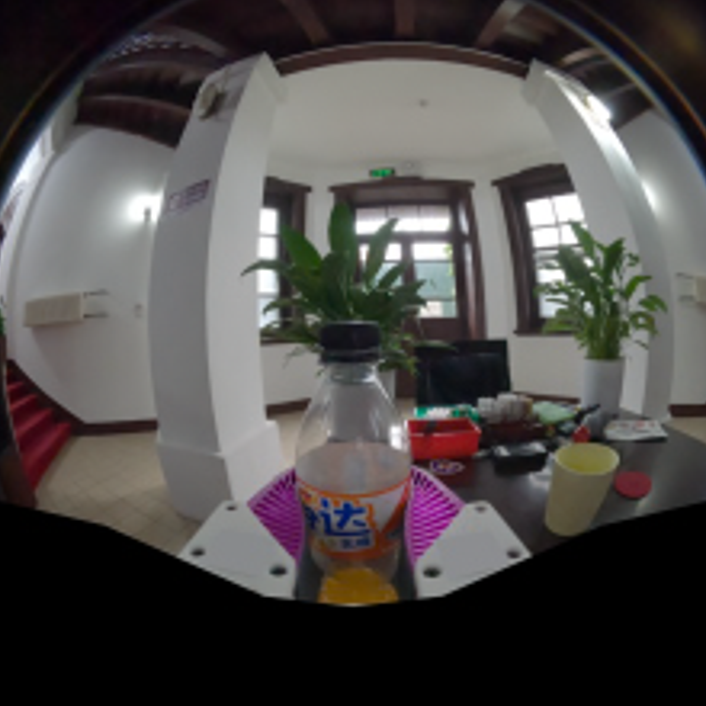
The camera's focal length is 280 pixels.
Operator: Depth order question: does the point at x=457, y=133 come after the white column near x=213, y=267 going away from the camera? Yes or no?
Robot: Yes.
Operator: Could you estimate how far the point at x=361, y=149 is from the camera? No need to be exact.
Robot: Roughly 2.9m from the viewpoint.
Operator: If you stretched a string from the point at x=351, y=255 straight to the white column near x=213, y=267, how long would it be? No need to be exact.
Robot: It comes to 0.8m.
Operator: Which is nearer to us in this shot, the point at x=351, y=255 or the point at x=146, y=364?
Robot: The nearer one is the point at x=351, y=255.
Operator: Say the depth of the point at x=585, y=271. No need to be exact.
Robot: Roughly 0.5m from the viewpoint.
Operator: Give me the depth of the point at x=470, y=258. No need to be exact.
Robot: Approximately 3.3m.
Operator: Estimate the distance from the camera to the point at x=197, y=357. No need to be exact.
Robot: About 1.1m.
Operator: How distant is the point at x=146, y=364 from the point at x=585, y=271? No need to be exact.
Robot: Looks like 3.4m.
